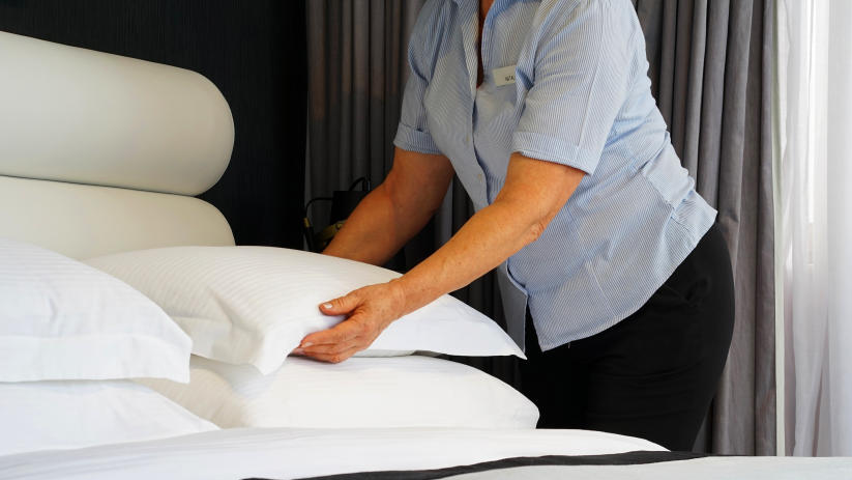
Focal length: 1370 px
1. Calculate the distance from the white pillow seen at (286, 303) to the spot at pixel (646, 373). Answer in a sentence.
Between the white pillow seen at (286, 303) and the spot at pixel (646, 373), the distance is 64 cm.
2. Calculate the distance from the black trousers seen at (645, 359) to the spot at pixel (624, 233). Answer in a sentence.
Between the black trousers seen at (645, 359) and the spot at pixel (624, 233), the distance is 20 cm.
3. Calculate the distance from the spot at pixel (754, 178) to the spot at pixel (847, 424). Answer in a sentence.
Between the spot at pixel (754, 178) and the spot at pixel (847, 424), the distance is 49 cm.
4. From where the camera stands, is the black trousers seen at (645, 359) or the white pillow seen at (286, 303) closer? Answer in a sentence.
Between the black trousers seen at (645, 359) and the white pillow seen at (286, 303), the one that comes first in depth is the white pillow.
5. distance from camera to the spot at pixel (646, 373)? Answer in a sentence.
The photo places the spot at pixel (646, 373) at a depth of 217 cm.
